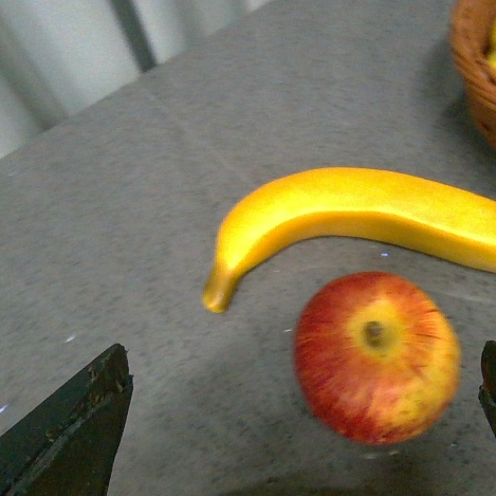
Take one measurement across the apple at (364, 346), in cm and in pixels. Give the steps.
Real size ≈ 6.7 cm
Edges: (321, 288), (426, 429)
Size in pixels = √((426 − 321)² + (429 − 288)²) = 176 px
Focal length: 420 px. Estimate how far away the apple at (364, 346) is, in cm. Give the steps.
Distance from the camera = focal length × real size / size in pixels = 420 × 6.7 / 176 = 16.0 cm
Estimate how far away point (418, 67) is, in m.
0.35
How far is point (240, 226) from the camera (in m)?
0.25
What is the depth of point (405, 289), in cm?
17.7
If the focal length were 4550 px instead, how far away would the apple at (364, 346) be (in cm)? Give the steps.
Distance from the camera = focal length × real size / size in pixels = 4550 × 6.7 / 176 = 173.2 cm
